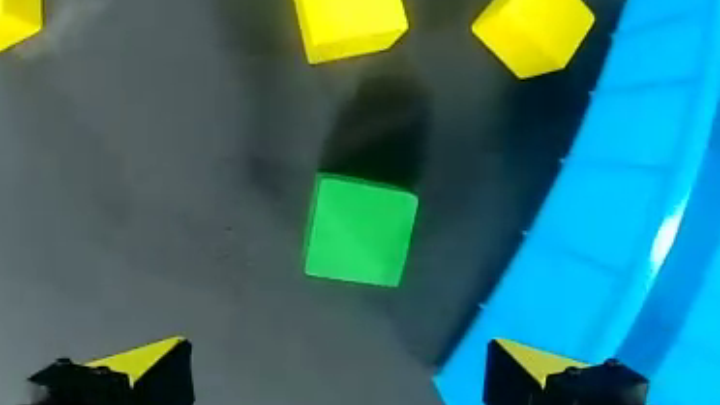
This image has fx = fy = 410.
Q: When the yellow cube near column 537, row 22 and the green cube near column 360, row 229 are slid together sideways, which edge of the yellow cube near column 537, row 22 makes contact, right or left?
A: left
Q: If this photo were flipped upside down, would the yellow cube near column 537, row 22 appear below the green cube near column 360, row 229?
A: yes
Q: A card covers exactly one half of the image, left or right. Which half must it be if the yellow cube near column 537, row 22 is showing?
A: left
